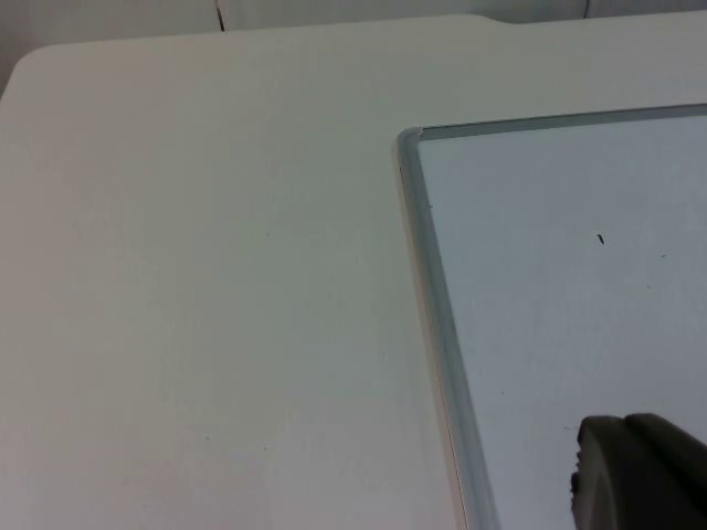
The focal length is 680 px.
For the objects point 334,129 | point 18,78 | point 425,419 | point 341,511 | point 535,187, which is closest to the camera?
point 341,511

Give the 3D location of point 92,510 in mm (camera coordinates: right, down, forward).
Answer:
(-152, 134, 390)

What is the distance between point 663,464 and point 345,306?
0.39 meters

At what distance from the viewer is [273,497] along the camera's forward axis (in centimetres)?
39.3

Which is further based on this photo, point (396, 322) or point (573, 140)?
point (573, 140)

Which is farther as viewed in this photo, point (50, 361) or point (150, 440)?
point (50, 361)

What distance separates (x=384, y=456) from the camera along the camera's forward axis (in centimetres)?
40.7

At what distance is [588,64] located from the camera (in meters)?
0.67

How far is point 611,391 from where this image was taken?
0.43 metres

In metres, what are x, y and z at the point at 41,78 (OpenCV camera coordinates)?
(-0.310, -0.194, 0.671)

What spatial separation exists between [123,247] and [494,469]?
0.32 meters

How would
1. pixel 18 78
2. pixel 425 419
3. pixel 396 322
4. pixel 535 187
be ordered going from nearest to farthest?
1. pixel 425 419
2. pixel 396 322
3. pixel 535 187
4. pixel 18 78

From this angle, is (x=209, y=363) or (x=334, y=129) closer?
(x=209, y=363)

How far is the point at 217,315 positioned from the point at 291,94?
0.27 m

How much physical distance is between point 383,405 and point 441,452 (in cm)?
4.6

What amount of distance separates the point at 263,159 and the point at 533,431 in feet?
1.06

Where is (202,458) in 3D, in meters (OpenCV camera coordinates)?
(-0.093, 0.109, 0.409)

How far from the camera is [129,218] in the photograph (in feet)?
1.78

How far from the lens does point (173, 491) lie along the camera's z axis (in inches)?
15.60

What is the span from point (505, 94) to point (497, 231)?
18.4 centimetres

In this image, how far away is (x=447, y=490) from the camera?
392 millimetres

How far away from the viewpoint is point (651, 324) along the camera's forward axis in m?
0.46

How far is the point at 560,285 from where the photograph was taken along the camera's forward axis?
487 millimetres
